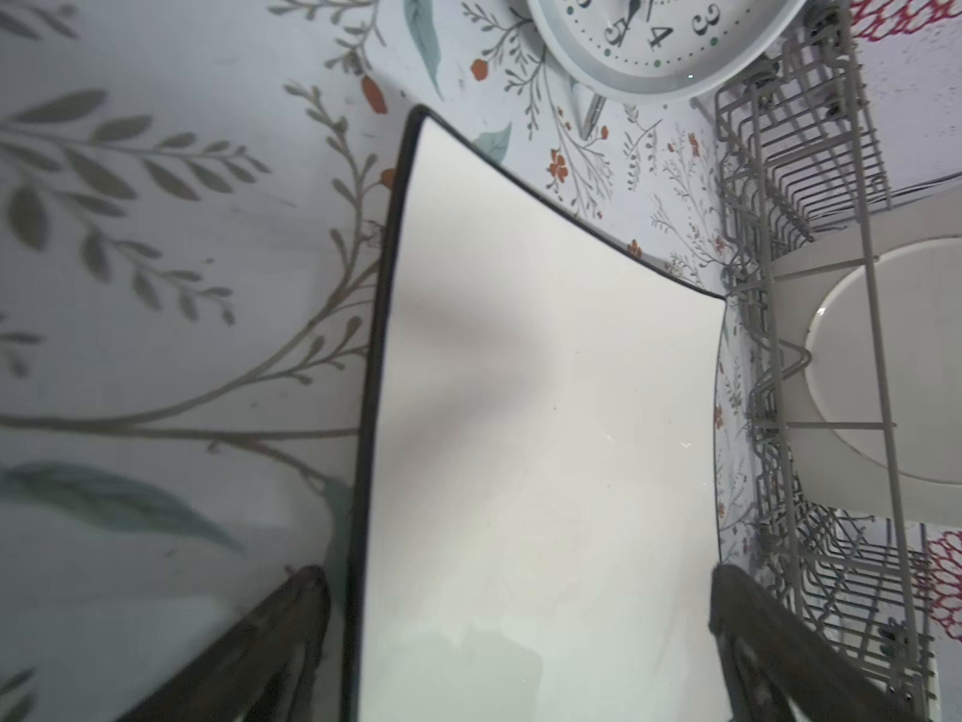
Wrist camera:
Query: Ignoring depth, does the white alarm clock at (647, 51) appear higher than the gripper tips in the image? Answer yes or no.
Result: Yes.
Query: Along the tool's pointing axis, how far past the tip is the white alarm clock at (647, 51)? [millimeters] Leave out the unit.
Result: 130
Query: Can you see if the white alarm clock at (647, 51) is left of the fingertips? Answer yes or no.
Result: No.
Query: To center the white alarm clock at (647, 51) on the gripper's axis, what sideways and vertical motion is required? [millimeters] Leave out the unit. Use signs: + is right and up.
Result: (52, 118)
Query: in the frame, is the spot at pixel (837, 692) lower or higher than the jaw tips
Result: Lower.
